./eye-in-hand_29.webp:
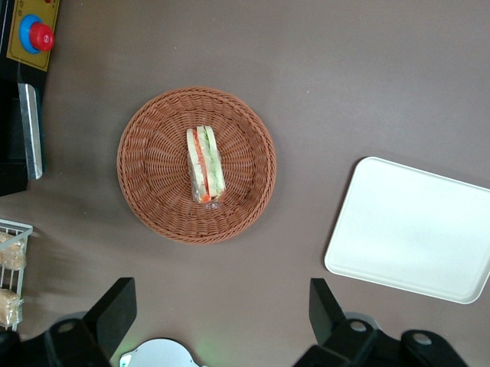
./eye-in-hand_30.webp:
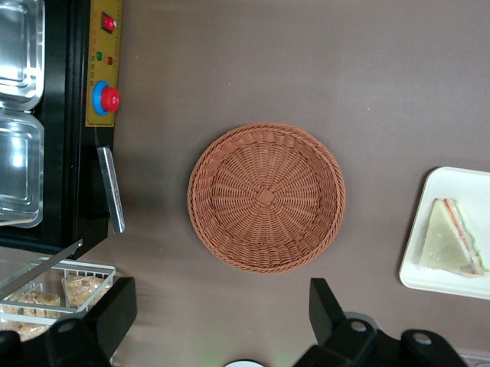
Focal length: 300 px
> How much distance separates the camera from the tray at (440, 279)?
~24.8 inches
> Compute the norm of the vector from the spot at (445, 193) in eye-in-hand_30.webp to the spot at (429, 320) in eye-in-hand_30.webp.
~11.5 inches
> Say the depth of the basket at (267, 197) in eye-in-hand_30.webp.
~23.3 inches
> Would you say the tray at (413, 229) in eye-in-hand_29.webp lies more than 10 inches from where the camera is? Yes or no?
yes
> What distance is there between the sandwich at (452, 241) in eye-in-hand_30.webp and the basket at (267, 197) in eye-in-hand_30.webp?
~13.8 inches
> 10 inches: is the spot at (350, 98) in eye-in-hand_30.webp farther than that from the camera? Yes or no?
yes
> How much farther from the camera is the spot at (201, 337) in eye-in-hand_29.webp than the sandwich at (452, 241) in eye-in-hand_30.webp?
5.3 inches
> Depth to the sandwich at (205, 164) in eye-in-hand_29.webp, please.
~20.0 inches
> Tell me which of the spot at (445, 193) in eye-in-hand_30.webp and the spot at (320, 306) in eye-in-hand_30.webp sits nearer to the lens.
the spot at (320, 306) in eye-in-hand_30.webp
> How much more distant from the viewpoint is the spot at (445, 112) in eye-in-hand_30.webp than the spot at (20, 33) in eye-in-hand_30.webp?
~5.1 inches
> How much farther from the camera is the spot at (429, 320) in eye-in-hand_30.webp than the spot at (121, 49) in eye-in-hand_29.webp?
4.0 inches
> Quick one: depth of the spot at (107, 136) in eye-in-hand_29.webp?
~23.0 inches
